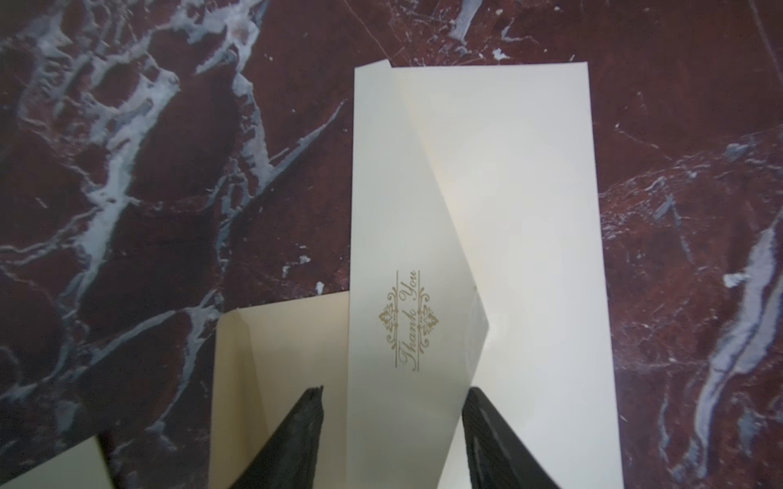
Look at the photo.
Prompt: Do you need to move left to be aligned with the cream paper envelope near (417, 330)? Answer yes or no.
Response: no

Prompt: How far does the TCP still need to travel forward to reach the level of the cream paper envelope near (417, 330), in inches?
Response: roughly 1.1 in

